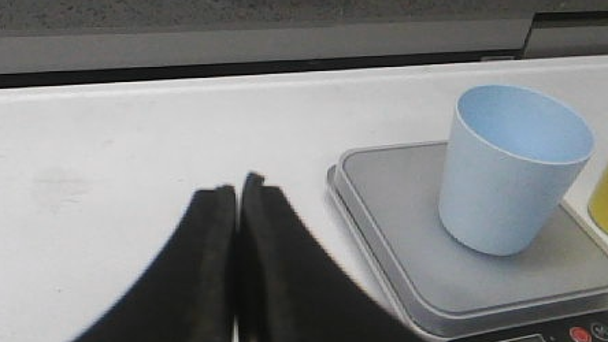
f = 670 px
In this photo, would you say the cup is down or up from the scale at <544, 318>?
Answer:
up
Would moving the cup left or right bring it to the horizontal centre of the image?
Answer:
left
